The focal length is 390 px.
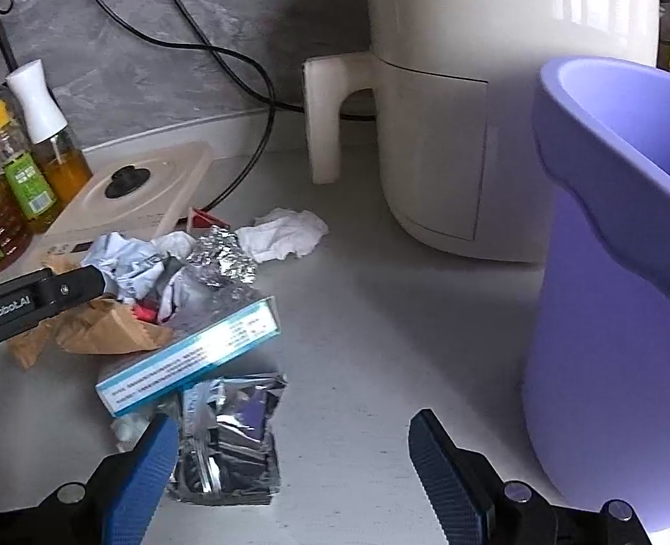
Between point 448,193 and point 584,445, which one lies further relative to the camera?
point 448,193

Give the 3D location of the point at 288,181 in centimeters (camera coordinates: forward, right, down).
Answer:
(38.5, -4.5, -9.2)

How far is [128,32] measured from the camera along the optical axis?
344 millimetres

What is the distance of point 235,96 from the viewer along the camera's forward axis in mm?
413

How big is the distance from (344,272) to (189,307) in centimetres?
11.2

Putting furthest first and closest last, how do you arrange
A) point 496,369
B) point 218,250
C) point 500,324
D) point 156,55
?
point 156,55
point 218,250
point 500,324
point 496,369

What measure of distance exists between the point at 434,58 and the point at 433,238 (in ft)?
0.414

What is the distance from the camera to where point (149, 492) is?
0.246 ft

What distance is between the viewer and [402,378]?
0.699ft

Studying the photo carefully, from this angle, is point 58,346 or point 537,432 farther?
point 58,346

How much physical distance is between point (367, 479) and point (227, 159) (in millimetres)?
391

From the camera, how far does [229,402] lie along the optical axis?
0.564ft

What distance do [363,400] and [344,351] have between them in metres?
0.035

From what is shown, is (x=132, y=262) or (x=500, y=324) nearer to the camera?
(x=132, y=262)

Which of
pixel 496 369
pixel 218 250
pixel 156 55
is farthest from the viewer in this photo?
pixel 156 55

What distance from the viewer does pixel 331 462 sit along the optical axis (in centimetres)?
18.0

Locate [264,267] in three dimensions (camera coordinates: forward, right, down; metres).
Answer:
(0.291, -0.053, -0.004)

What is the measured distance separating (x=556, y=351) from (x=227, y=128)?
1.352 feet

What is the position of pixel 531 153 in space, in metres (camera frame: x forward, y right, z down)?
(0.203, 0.117, -0.072)

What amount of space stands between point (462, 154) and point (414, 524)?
0.660 feet

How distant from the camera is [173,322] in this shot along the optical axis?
0.207m

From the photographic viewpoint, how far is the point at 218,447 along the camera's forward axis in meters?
0.149

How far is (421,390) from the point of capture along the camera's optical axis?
0.677ft
